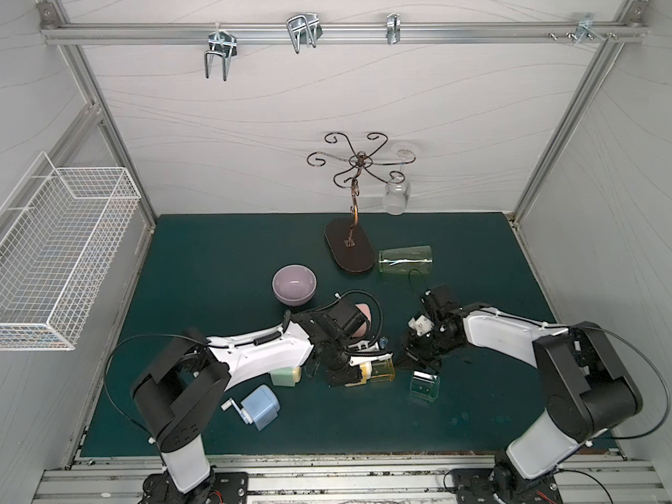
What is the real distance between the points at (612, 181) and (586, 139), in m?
0.149
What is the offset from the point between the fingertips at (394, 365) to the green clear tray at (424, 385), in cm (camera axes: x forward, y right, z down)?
-1.2, 6.6, 4.2
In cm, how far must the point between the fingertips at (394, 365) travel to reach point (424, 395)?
9.0
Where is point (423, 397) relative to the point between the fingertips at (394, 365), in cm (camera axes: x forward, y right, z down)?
-3.3, 5.9, 6.2
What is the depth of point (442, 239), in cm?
120.2
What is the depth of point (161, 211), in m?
1.257
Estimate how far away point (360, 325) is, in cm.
73.0
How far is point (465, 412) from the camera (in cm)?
85.2
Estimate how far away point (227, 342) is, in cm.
51.8
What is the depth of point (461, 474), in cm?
76.7
